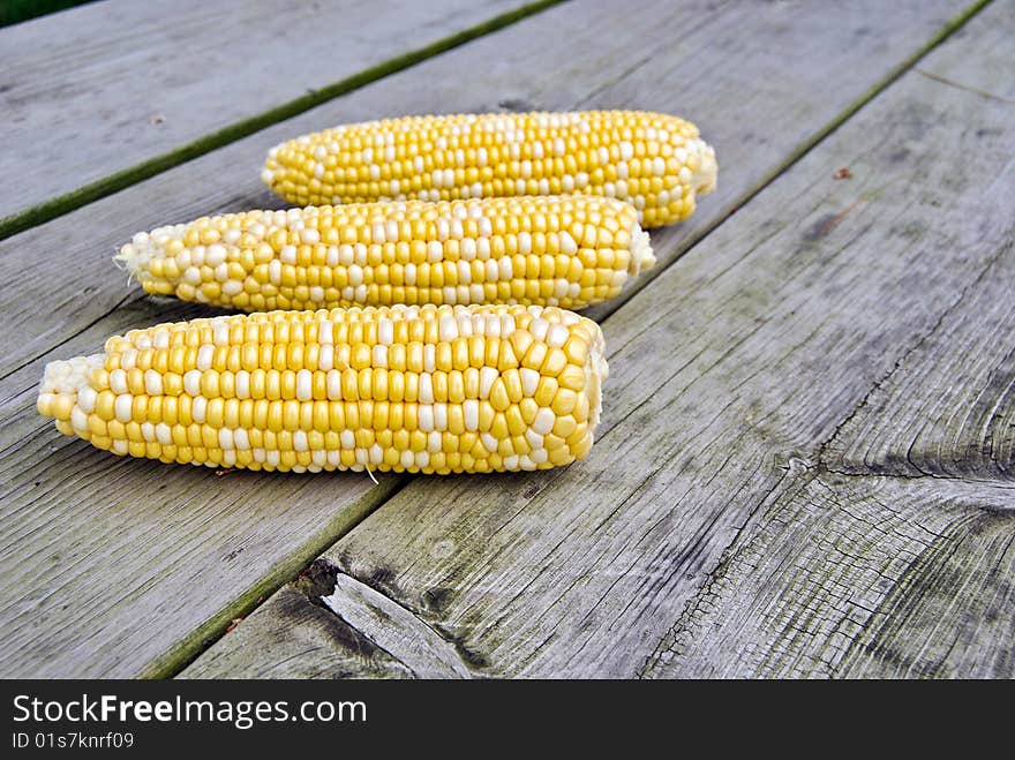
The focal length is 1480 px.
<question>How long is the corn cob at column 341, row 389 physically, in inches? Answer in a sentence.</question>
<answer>Measured along its longest side, the corn cob at column 341, row 389 is about 6.9 inches.</answer>
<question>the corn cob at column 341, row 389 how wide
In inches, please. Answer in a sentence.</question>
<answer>The span of the corn cob at column 341, row 389 from edge to edge is 1.9 inches.</answer>
